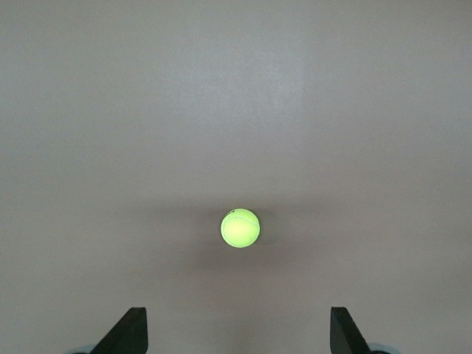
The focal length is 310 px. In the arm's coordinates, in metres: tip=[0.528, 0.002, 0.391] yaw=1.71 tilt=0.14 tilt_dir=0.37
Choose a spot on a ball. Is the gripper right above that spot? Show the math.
Ball: at (239, 229)
Going straight down, the gripper lands at: (246, 182)
Gap right in the image ≈ -0.012 m
Gap up in the image ≈ -0.066 m
Image right, in the arm's axes = (cos(yaw), sin(yaw)) = (cos(1.71), sin(1.71)) = (-0.139, 0.990)
Image up, in the arm's axes = (-sin(yaw), cos(yaw)) = (-0.990, -0.139)
Move = gap right * image right + gap up * image up = -0.012 * (-0.139, 0.990) + (-0.066) * (-0.990, -0.139) = (0.067, -0.003) m
Target = tip + move = (0.528, 0.002) + (0.067, -0.003) = (0.595, -0.001) m
Length of the move = sqrt(0.067^2 + (-0.003)^2) = 0.067 m
Lined up (within 0.02 m)? 0.067 >= 0.02, so no
